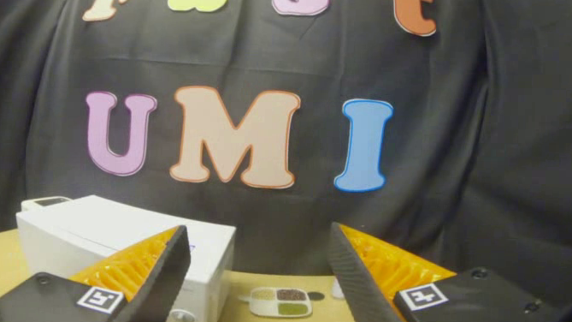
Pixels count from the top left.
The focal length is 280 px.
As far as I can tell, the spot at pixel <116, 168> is 777 millimetres from the camera.
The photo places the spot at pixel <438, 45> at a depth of 763 millimetres.
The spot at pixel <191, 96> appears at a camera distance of 760 millimetres.
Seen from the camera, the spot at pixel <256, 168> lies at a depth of 782 millimetres.
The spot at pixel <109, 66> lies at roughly 751 millimetres from the camera.
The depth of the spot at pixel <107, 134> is 766 millimetres.
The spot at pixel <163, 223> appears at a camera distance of 582 millimetres.
